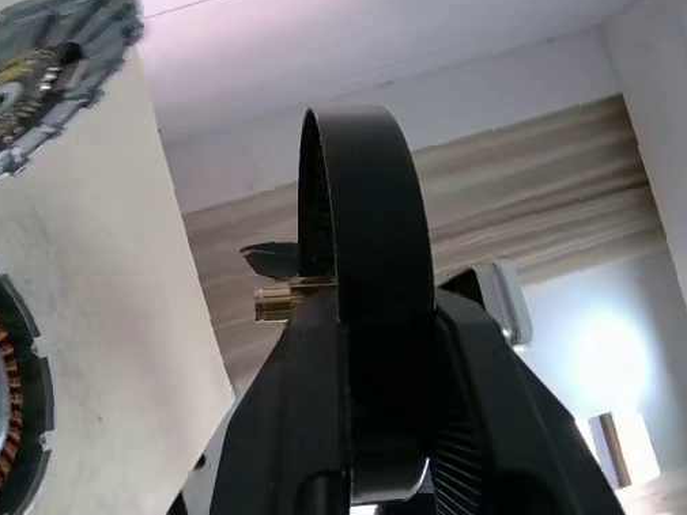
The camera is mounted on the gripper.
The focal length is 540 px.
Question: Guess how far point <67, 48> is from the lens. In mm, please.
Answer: 109 mm

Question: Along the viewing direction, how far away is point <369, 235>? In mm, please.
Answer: 82 mm

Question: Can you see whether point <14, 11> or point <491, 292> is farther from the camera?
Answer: point <491, 292>

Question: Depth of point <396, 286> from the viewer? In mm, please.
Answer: 81 mm

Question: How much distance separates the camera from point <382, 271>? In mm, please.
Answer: 81 mm

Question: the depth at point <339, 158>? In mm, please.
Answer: 90 mm

